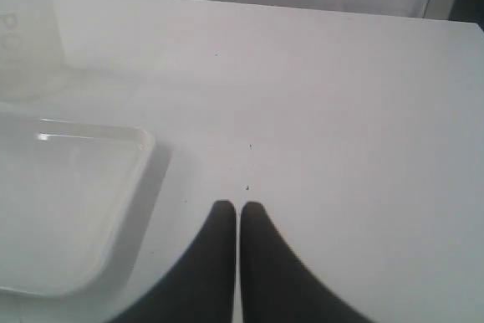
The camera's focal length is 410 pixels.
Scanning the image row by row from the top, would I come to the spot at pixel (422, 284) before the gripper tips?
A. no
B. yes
A
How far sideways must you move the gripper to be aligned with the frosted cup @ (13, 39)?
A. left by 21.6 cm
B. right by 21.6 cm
A
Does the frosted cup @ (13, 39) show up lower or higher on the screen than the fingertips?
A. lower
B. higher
B
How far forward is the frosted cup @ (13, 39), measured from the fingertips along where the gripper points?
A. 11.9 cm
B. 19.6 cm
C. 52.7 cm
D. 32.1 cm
D
